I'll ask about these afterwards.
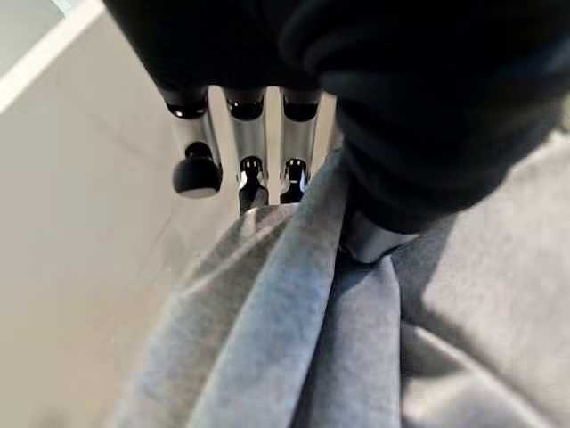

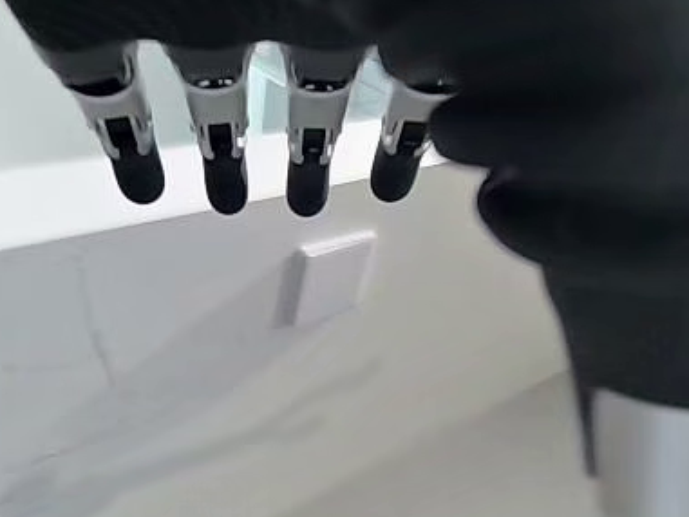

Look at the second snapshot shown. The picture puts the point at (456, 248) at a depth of 58 centimeters.
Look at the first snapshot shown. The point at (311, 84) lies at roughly 8 centimeters from the camera.
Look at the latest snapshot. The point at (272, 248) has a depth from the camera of 44 centimeters.
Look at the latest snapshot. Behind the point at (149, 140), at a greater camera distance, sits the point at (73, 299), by 16 centimeters.
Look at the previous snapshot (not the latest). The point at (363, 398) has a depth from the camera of 9 centimeters.
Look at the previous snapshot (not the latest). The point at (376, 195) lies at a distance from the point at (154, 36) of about 7 centimeters.
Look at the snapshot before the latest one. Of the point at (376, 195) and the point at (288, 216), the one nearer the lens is the point at (376, 195).
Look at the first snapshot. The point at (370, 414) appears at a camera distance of 9 centimeters.
